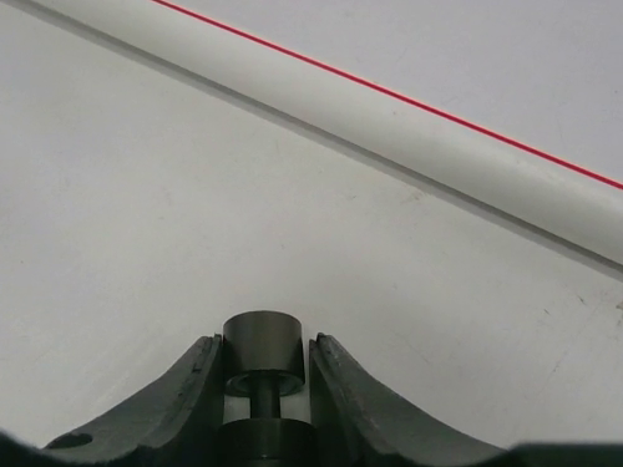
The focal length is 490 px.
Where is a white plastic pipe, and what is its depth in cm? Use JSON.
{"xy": [604, 216], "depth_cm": 15.9}
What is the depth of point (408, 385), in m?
0.144
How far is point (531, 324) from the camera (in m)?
0.153
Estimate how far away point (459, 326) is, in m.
0.153
